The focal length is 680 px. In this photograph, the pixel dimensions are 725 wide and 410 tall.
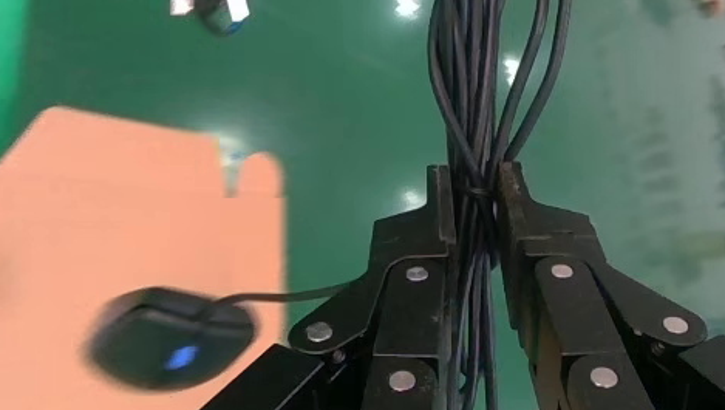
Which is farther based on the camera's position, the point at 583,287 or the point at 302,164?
the point at 302,164

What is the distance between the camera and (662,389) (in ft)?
0.311

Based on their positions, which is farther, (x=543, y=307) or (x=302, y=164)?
(x=302, y=164)

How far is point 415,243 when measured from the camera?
123 millimetres

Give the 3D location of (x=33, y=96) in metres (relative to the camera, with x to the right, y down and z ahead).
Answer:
(-0.246, -0.082, 0.532)

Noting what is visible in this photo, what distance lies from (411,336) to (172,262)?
42.5 cm

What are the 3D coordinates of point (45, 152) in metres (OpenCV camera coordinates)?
(-0.203, -0.035, 0.457)

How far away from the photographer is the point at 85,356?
44.9cm

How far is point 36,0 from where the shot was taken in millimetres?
550

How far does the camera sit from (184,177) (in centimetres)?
51.6

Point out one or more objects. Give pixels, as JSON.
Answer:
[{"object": "mouse cord", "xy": [479, 34]}]

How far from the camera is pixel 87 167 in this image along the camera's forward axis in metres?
0.472

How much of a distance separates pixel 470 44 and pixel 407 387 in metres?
0.082

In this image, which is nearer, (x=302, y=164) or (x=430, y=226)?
(x=430, y=226)

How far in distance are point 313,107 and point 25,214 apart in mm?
390

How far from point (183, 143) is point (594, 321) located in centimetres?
45.9

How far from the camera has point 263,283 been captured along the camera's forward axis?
545 mm

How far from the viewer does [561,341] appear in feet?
0.305
